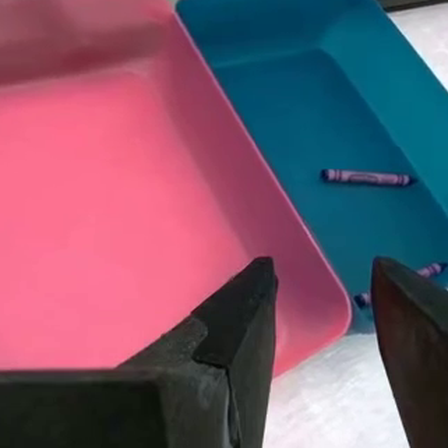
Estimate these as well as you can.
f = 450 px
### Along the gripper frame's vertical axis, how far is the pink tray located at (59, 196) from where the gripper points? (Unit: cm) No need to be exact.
3 down

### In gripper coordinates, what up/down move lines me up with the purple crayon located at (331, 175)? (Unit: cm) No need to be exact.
5 down

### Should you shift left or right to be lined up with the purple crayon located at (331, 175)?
right

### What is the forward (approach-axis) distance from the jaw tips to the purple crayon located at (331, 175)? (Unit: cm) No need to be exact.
25

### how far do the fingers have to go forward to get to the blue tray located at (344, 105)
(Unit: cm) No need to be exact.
32

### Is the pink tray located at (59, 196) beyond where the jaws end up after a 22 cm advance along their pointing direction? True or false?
false

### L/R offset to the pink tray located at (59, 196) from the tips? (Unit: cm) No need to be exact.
14 left

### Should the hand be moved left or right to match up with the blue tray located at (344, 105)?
right

